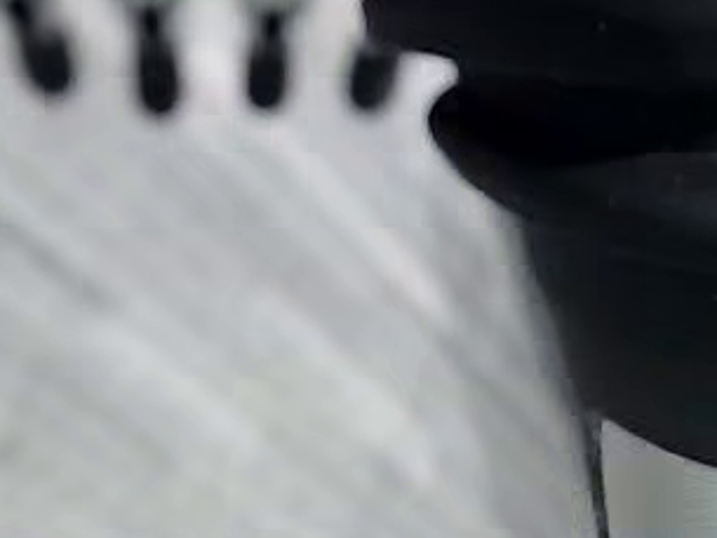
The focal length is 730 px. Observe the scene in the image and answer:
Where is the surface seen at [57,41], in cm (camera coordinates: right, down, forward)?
(-6.8, -5.2, 15.6)

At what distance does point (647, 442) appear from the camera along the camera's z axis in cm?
10.5

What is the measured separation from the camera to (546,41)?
2.82 inches

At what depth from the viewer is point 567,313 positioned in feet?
0.33

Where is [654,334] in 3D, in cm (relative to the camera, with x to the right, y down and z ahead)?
(3.3, 0.7, 9.1)

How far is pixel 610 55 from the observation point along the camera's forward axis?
69 mm

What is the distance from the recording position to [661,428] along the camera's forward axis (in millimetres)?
100

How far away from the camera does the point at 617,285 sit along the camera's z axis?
0.09 metres

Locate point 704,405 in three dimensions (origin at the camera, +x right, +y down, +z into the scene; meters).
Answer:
(0.040, 0.016, 0.094)

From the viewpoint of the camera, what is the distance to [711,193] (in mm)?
74

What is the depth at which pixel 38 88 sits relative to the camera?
0.17 metres

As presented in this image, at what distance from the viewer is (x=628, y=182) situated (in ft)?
0.25
